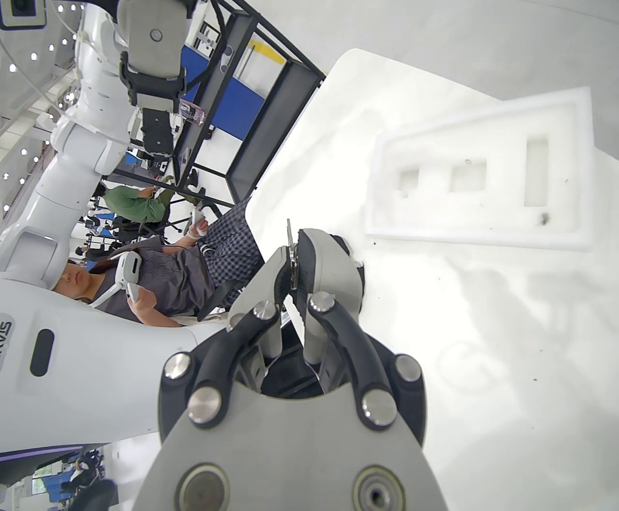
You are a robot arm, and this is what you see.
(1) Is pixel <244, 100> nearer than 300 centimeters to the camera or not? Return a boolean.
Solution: True
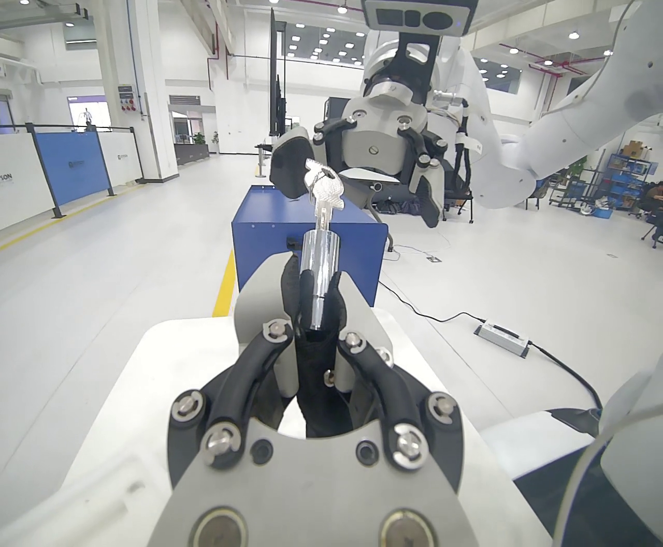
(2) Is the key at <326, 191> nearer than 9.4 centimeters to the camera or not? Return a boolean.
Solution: False
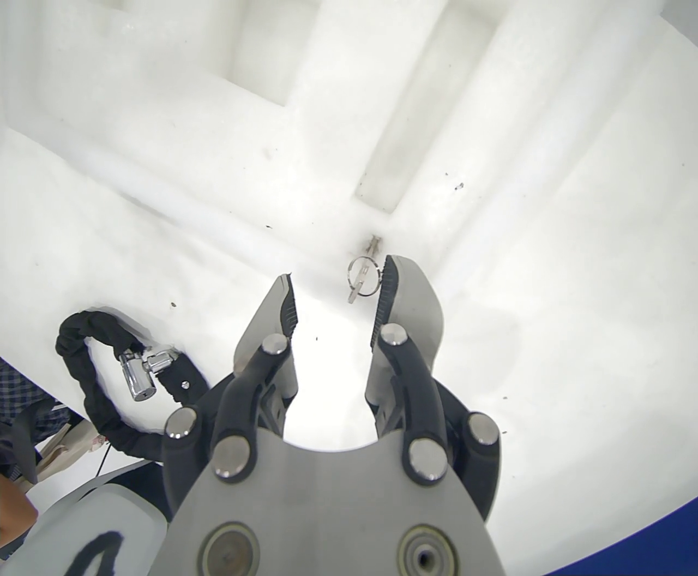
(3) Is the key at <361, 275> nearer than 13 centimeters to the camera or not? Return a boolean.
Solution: False
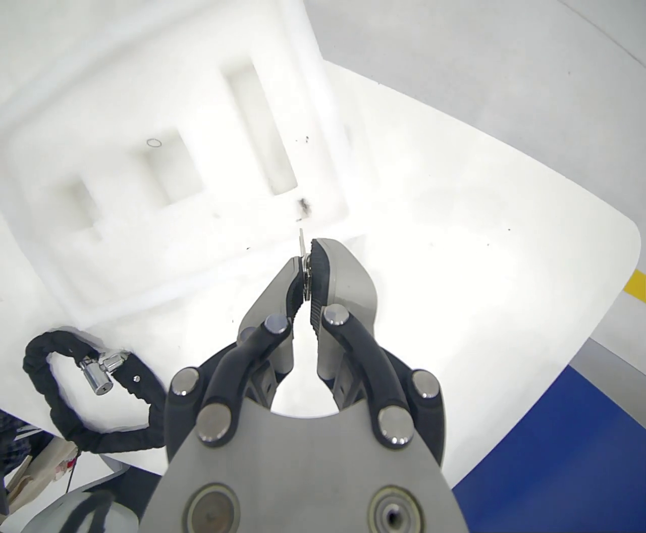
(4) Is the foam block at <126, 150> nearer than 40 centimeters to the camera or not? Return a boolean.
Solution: True
